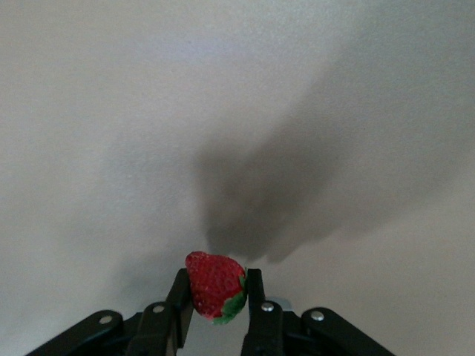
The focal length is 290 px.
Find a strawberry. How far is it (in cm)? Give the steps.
Location: (217, 276)
Opposite edges: (215, 255), (217, 323)
Apparent size = √((217 - 215)² + (323 - 255)²) = 68 px
True size ≈ 3.1 cm
Distance = focal length · true size / apparent size = 290 · 3.1 / 68 = 13.2 cm
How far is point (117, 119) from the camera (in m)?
0.147
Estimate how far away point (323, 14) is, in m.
0.125
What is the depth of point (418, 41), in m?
0.126
